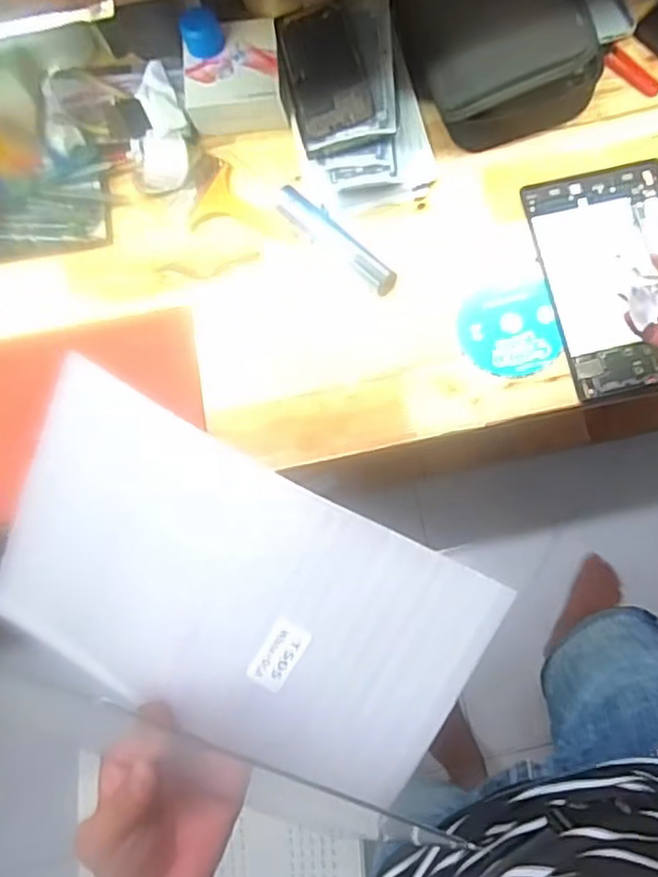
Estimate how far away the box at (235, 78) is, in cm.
72.2
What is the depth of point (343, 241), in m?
0.69
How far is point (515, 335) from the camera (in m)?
0.70
